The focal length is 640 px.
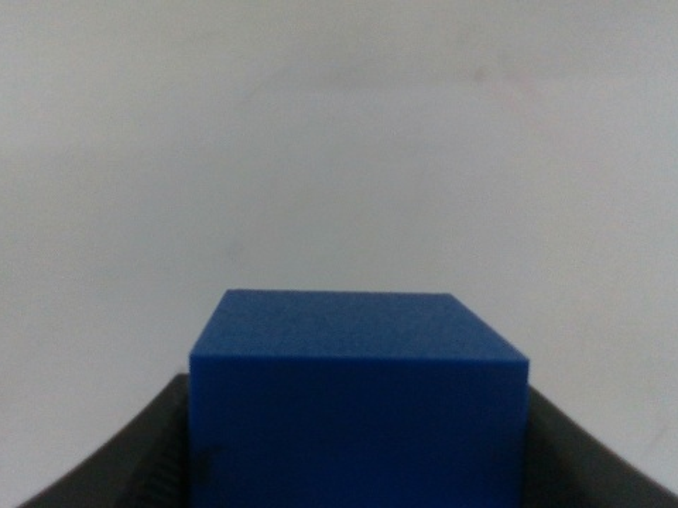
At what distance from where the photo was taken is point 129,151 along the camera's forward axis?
27.4 centimetres

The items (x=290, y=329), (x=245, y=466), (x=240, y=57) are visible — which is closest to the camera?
(x=245, y=466)

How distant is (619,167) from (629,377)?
0.094m

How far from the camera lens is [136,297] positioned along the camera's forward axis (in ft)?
0.905

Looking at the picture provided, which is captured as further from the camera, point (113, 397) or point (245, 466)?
point (113, 397)

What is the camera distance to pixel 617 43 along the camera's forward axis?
0.956ft

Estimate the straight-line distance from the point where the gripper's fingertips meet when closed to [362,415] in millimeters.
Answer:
19

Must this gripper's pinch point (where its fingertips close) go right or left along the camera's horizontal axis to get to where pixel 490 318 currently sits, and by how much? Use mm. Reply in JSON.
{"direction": "right", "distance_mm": 66}

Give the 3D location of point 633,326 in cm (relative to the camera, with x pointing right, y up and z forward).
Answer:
(13.1, -3.3, 29.4)

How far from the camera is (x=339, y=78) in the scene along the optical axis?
27.9 centimetres

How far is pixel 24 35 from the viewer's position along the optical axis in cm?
26.9

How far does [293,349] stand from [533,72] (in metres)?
0.229

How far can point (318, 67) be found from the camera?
0.278 m

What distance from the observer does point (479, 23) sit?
0.285 metres

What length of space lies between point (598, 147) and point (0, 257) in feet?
0.874

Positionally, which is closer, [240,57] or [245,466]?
[245,466]

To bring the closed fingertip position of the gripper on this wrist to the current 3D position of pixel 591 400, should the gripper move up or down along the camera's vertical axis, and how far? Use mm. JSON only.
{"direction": "down", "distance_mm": 34}

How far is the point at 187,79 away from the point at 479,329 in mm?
200

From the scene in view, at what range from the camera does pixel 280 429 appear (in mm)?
99

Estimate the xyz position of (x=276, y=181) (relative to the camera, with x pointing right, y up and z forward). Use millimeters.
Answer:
(-28, 32, 279)

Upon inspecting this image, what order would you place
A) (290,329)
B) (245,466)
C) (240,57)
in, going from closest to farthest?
1. (245,466)
2. (290,329)
3. (240,57)

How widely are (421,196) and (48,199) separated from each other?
0.162 m

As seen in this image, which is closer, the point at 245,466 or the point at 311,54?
the point at 245,466

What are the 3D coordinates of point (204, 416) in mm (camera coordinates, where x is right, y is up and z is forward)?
(-21, -25, 97)

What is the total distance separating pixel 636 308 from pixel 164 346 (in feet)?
0.690

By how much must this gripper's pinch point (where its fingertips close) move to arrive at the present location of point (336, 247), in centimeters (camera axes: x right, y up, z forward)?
(-0.2, 3.4, 16.4)

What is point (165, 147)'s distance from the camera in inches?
10.83
